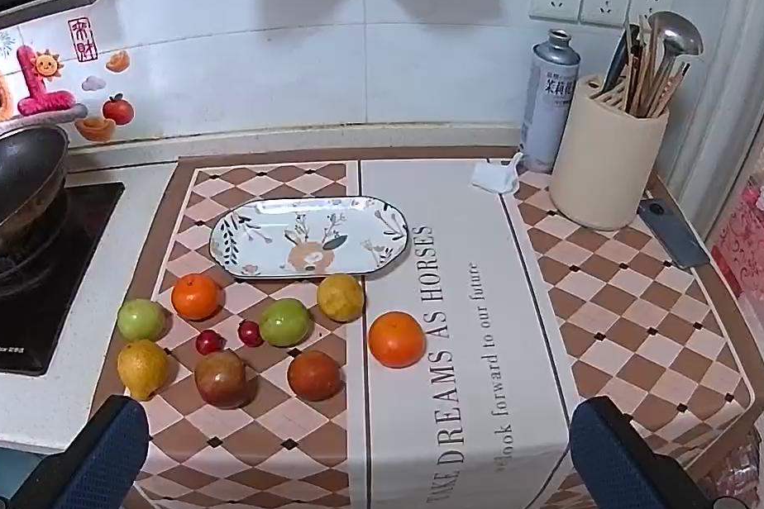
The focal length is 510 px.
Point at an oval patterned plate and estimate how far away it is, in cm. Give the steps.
Pixel: (236, 222)
Edges: (209, 242), (410, 233)
Size in pixels = sqrt((410 - 209)**2 + (242 - 233)**2) = 201 px
Actual size ~ 28.3 cm
Distance from the camera = focal length * actual size / size in pixels = 510 * 28.3 / 201 = 71.8 cm
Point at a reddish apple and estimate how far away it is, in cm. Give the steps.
Pixel: (220, 379)
Edges: (212, 354), (233, 408)
Size in pixels = sqrt((233 - 212)**2 + (408 - 354)**2) = 58 px
Actual size ~ 6.3 cm
Distance from the camera = focal length * actual size / size in pixels = 510 * 6.3 / 58 = 55.4 cm
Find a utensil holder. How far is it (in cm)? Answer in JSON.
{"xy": [607, 160], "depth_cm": 65.4}
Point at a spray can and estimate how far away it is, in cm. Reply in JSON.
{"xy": [549, 102], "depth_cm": 74.8}
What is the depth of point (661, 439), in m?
0.523
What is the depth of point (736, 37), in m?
0.596
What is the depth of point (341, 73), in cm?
80.2
